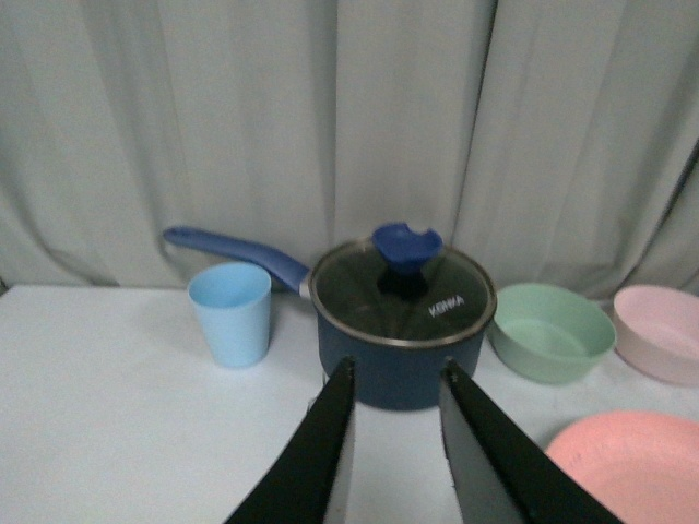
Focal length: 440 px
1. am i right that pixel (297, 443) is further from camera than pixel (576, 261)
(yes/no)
No
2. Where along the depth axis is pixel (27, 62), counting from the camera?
35.8 centimeters
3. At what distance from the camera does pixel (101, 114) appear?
38.3 centimeters
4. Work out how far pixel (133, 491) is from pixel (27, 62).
35.6 centimeters
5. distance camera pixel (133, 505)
31.8 centimeters
